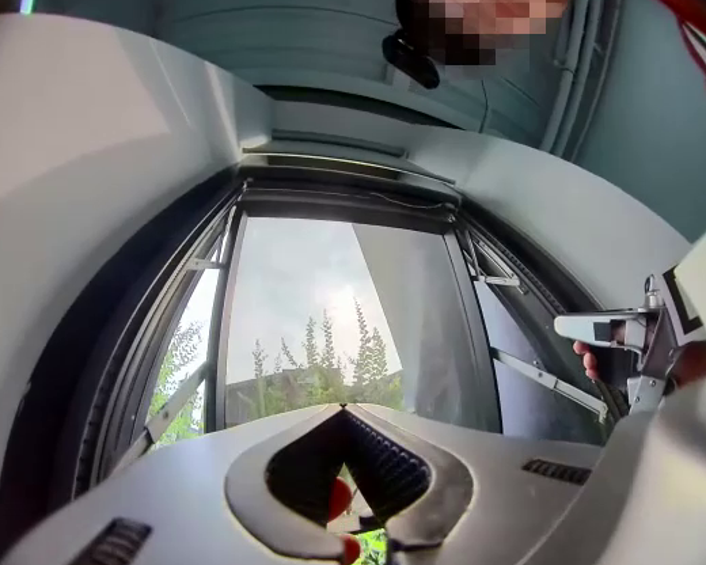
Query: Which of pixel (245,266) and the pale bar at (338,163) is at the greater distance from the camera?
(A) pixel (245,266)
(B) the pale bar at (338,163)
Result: (B)
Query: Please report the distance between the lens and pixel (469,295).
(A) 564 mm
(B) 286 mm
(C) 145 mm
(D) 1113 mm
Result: (A)
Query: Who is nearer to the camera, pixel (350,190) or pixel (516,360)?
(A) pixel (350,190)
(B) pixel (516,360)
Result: (B)
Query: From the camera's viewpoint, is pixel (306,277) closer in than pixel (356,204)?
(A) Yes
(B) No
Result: (A)
